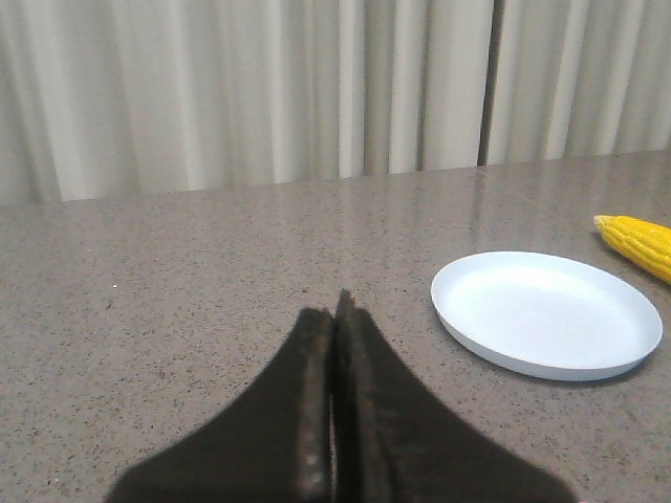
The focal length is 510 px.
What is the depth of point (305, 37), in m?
0.753
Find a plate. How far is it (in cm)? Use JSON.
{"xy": [548, 316], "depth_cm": 45.2}
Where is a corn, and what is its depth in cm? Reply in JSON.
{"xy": [640, 240], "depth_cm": 52.1}
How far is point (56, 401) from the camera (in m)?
0.368
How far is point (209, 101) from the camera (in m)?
0.746
